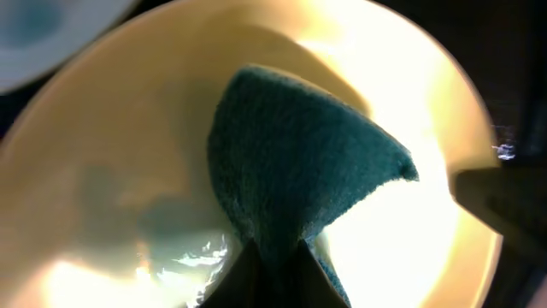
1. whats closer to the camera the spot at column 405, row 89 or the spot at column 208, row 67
spot at column 208, row 67
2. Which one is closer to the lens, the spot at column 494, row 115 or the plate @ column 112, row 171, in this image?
plate @ column 112, row 171
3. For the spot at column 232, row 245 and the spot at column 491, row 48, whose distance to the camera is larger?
spot at column 491, row 48
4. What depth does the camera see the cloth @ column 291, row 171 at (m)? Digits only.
0.09
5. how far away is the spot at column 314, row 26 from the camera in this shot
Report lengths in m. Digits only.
0.10
